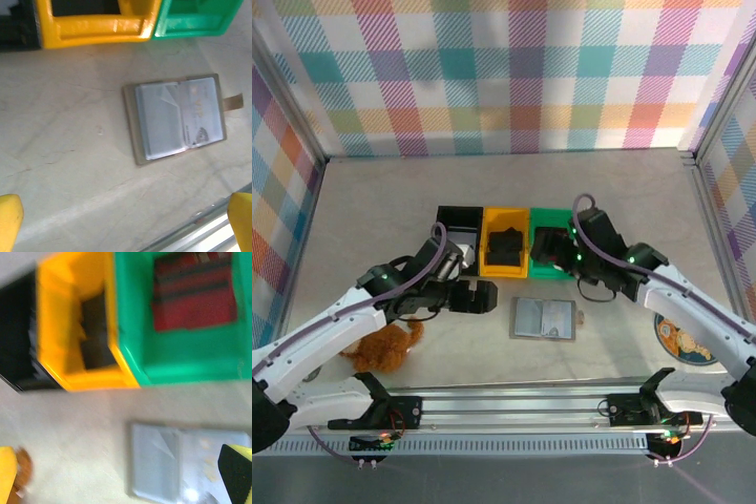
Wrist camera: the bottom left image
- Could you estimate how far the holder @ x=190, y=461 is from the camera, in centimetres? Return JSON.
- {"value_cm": 23.9}
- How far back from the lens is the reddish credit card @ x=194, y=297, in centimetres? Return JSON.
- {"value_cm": 24.5}
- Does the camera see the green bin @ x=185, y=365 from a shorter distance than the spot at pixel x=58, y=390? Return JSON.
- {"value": true}
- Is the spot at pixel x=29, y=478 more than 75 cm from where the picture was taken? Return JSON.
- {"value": false}
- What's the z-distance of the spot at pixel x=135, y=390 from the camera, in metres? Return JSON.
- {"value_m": 0.286}
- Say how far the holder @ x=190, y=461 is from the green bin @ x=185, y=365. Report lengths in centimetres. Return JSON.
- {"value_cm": 11.3}
